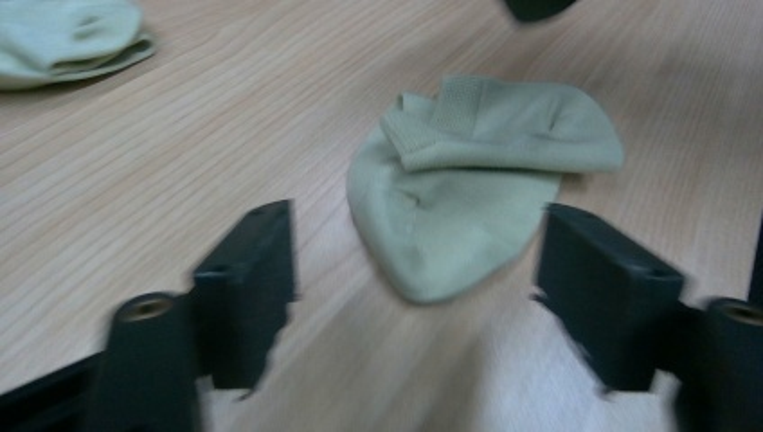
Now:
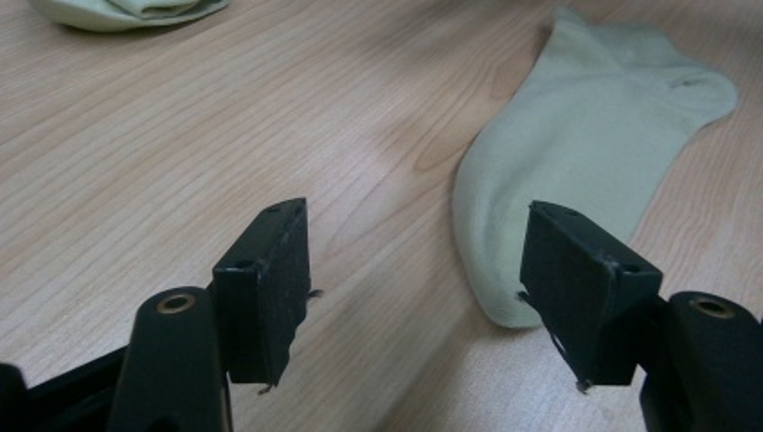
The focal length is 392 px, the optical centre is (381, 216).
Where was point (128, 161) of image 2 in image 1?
[26, 233]
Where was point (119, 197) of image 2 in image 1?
[10, 277]
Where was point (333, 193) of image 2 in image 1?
hidden
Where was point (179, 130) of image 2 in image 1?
[88, 194]
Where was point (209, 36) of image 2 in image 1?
[133, 88]
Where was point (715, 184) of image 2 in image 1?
[675, 212]
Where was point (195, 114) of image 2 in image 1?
[109, 174]
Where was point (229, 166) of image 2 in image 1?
[141, 232]
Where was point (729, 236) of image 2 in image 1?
[693, 271]
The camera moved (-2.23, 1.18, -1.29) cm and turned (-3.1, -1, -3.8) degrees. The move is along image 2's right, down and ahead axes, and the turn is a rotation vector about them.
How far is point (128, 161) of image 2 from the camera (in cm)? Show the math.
In image 1: (26, 233)
Lens distortion: small
Without the rotation = (26, 233) rotated by (3.1, 1, 3.8) degrees = (38, 189)
Shift in x = 38 - 128 = -90 px
Pixels from centre = 38 - 381 = -343 px
Depth = (focal length * move right - pixels from centre * move ahead) / shift = (392 * (-2.23) - (-343) * (-1.29)) / (-90) = (-874.16 - 442.47) / (-90) = -1316.63 / (-90) = 14.6 cm
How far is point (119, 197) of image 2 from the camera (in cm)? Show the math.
In image 1: (10, 277)
Lens distortion: small
Without the rotation = (10, 277) rotated by (3.1, 1, 3.8) degrees = (22, 231)
Shift in x = 22 - 119 = -97 px
Pixels from centre = 22 - 381 = -359 px
Depth = (focal length * move right - pixels from centre * move ahead) / shift = (392 * (-2.23) - (-359) * (-1.29)) / (-97) = (-874.16 - 463.11) / (-97) = -1337.27 / (-97) = 13.8 cm
